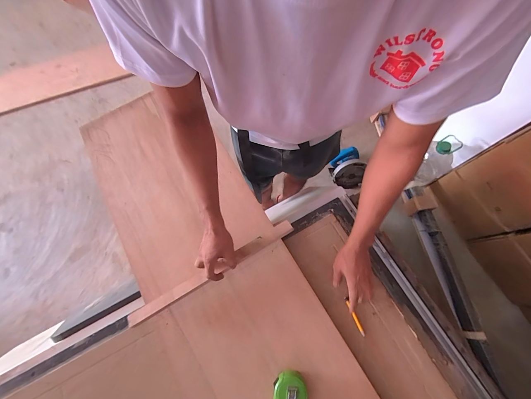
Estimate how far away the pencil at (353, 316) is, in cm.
58.4
